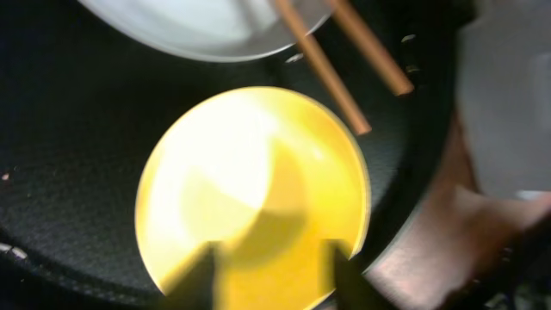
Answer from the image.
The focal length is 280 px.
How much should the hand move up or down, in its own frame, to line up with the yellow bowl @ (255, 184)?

2.4 cm down.

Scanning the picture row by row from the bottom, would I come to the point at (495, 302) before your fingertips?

Yes.

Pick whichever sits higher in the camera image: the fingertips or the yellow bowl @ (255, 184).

The yellow bowl @ (255, 184).

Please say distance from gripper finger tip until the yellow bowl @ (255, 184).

8.7 cm.

